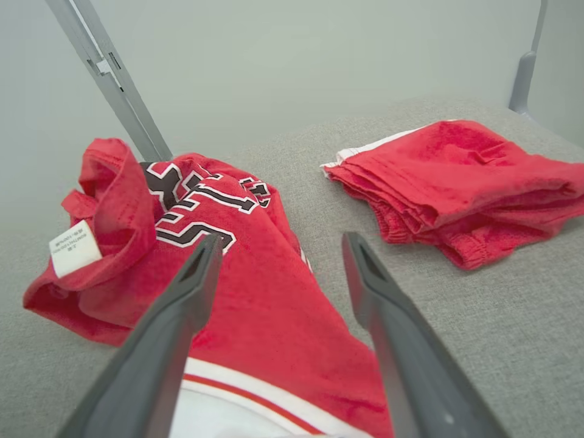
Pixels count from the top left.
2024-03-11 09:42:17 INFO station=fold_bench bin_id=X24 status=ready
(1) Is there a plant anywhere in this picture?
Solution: No, there is no plant in view.
(2) If I drew a straight line from the jersey at pixel (271, 304) to the point at (318, 386), how long would it be?
Solution: Looks like 49 mm.
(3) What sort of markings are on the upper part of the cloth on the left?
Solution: It has bold black markings with white outlines.
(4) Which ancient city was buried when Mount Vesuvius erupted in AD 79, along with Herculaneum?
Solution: Pompeii was buried by the eruption.
(5) Of the point at (340, 405) and the point at (533, 179), which has the smaller depth?
Solution: The point at (340, 405), it seems.
(6) Is the point at (580, 251) in excess of 310 mm from the lens?
Solution: no
(7) What depth does the camera see the jersey at pixel (271, 304) at?
Solution: It's 175 mm away.
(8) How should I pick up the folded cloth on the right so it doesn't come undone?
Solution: Support it from underneath
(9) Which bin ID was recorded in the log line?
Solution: X24
